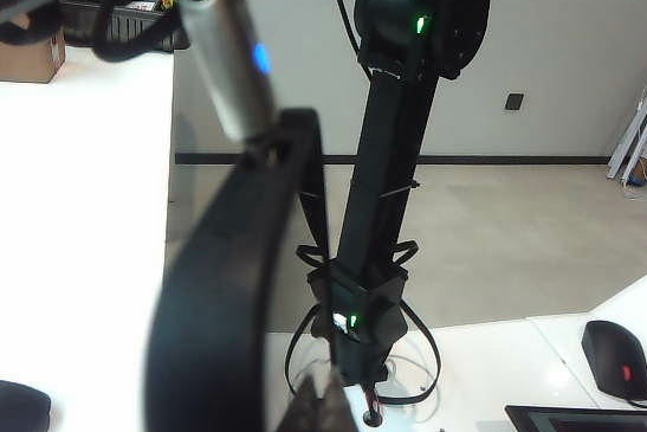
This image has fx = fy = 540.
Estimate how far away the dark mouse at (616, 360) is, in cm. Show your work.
Real span ≈ 9.7 cm
Opposite edges: (603, 320), (629, 399)
Apparent span = √((629 − 603)² + (399 − 320)²) = 83 px
Depth = focal length × real span / apparent span = 540 × 9.7 / 83 = 63.1 cm
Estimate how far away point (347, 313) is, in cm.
47.6
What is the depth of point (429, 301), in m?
1.801
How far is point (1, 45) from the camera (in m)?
1.066
